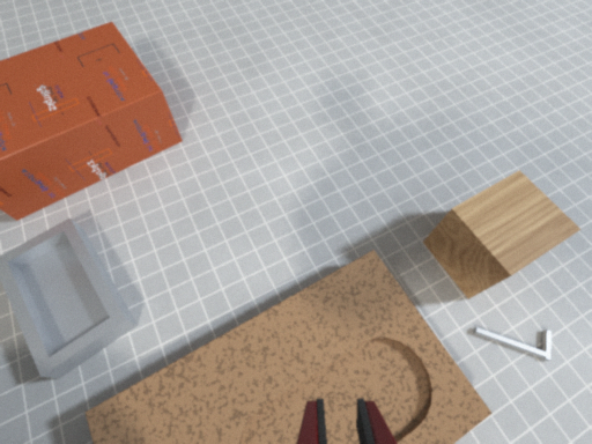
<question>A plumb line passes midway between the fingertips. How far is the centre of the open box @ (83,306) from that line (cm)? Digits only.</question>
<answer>19</answer>
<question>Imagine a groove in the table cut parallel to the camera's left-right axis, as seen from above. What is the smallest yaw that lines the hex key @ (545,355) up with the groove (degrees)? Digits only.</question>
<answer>20</answer>
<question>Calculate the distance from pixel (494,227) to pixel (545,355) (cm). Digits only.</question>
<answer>10</answer>
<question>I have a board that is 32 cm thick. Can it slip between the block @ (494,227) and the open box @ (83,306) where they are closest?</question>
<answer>No</answer>
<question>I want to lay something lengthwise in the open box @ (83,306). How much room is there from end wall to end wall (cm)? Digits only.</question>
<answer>8</answer>
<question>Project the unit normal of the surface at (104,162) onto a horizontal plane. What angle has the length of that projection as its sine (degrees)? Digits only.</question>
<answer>90</answer>
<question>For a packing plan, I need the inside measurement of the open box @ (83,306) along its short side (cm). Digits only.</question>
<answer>4</answer>
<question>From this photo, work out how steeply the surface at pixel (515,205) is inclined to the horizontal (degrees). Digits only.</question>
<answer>0</answer>
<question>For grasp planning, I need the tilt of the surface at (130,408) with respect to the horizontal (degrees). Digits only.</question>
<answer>0</answer>
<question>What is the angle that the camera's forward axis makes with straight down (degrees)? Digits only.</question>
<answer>27</answer>
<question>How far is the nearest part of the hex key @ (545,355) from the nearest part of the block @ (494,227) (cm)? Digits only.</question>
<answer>2</answer>
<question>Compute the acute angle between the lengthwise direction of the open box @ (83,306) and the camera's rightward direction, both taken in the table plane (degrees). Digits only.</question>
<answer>52</answer>
